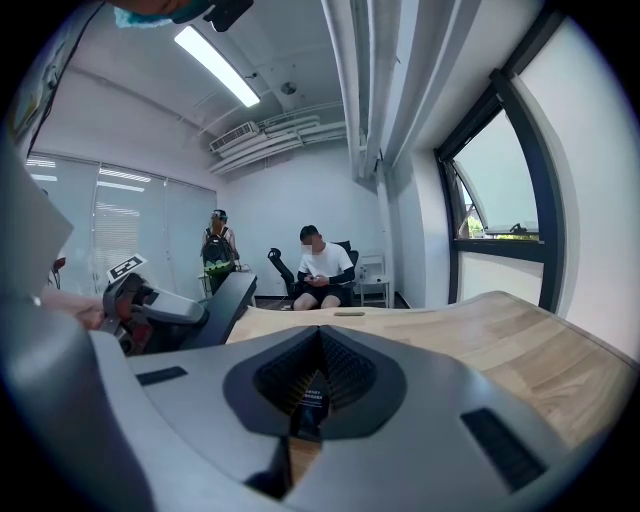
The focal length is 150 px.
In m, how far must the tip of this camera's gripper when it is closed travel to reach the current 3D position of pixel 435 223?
1.46

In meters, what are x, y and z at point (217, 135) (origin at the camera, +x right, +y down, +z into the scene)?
(-1.991, -2.296, 2.173)

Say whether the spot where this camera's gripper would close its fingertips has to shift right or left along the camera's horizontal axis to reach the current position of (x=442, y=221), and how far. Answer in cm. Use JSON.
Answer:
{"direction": "right", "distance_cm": 107.9}

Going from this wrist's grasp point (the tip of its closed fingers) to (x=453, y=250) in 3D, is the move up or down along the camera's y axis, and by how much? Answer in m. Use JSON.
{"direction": "up", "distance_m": 0.075}

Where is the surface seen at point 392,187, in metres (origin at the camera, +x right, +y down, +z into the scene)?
(1.004, -0.904, 1.876)

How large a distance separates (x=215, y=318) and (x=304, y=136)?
272.4cm

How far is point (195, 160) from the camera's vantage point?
2087 mm

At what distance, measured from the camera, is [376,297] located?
2276mm

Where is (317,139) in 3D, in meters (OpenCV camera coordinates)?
(-0.033, -1.789, 2.060)

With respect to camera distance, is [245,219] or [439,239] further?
[245,219]

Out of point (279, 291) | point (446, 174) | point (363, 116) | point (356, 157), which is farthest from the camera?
point (279, 291)

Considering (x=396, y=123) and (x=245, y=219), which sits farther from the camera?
(x=245, y=219)

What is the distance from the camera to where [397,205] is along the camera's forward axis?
6.155 feet

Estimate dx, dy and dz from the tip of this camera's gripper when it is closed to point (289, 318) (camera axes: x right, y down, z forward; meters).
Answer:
(-0.109, 0.200, 0.446)

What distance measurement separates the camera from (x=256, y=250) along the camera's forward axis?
2.77 metres

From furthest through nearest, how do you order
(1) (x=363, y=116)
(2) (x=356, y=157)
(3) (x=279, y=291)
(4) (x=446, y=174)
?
1. (3) (x=279, y=291)
2. (1) (x=363, y=116)
3. (2) (x=356, y=157)
4. (4) (x=446, y=174)

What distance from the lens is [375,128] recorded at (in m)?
1.06

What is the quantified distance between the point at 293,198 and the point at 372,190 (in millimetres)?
1326

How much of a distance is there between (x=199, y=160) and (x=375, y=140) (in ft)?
10.03

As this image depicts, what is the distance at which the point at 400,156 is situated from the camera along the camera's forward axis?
1387 millimetres

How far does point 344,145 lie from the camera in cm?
225.0

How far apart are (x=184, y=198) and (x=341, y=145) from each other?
2.84 meters

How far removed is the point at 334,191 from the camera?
236.4cm

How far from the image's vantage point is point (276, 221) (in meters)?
2.63

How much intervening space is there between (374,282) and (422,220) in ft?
3.29

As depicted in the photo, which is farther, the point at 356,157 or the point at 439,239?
the point at 356,157

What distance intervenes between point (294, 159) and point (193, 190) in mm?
1928
